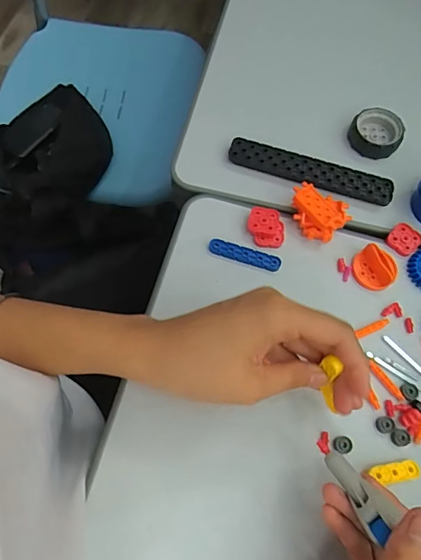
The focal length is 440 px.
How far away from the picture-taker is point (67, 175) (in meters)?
0.701

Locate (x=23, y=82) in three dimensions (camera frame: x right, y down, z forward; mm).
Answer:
(-379, -401, 892)

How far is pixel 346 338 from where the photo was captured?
10.33 inches

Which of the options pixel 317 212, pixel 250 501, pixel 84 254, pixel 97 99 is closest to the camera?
pixel 250 501

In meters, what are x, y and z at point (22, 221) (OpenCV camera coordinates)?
(-0.322, -0.101, 0.756)

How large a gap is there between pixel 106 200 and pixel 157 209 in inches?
3.81

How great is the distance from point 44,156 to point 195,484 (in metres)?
0.590

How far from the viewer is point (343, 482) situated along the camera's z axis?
10.35 inches

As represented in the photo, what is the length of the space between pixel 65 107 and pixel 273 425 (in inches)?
25.25

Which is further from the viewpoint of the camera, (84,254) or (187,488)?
(84,254)

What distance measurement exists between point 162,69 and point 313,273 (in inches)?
24.39

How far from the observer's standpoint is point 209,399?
267 millimetres

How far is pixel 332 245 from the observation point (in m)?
0.383

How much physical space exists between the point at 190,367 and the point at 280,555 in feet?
0.478

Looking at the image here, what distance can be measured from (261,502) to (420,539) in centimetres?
11.2

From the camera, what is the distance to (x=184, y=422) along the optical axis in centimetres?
32.2

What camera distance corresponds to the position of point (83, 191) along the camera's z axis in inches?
27.53

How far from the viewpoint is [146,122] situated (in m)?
0.813

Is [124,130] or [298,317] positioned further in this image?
[124,130]

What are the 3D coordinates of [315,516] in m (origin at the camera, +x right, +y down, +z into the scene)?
(0.072, 0.161, 0.300)

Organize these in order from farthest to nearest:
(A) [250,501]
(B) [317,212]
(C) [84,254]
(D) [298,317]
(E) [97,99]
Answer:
(E) [97,99] → (C) [84,254] → (B) [317,212] → (A) [250,501] → (D) [298,317]

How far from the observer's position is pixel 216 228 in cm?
38.1

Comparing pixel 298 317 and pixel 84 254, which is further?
pixel 84 254
